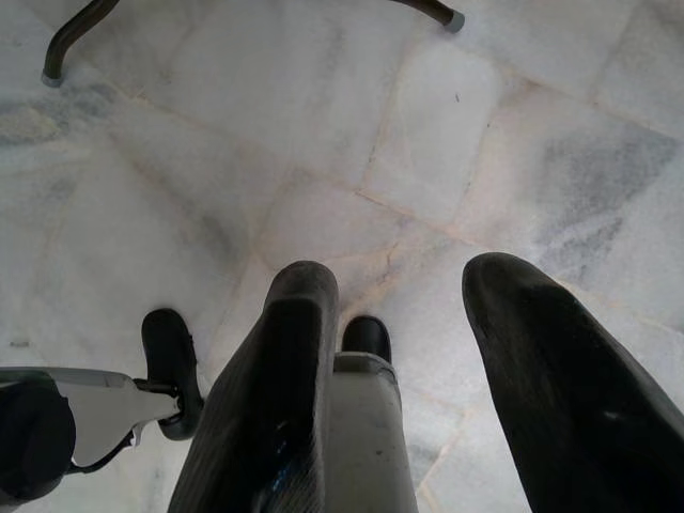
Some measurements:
**Question:** how far away is the surface at <120, 420> from the camera in this shot
A rough figure will do.
**Answer:** approximately 426 millimetres

**Question:** how far away is the surface at <442, 97> from the camera in this shot
A rough figure will do.
**Answer:** approximately 627 millimetres

**Question:** how far away is the surface at <111, 44> from the camera in this shot
A rough figure will do.
**Answer:** approximately 664 millimetres

**Question:** how far away is the surface at <571, 126> from the camera in this shot
A rough figure will do.
**Answer:** approximately 615 millimetres

**Question:** how far away is the surface at <680, 140> from the camera in this shot
A rough figure will do.
**Answer:** approximately 606 millimetres

**Question:** how far away is the surface at <347, 90> from the camera in this shot
A rough figure will do.
**Answer:** approximately 637 millimetres

**Question:** how far away is the surface at <468, 383> from the camera in this shot
A rough figure will do.
**Answer:** approximately 614 millimetres

**Question:** In three-dimensional space, how far apart are the surface at <468, 383> and the surface at <571, 126>? A rough figure will do.
**Answer:** approximately 397 millimetres

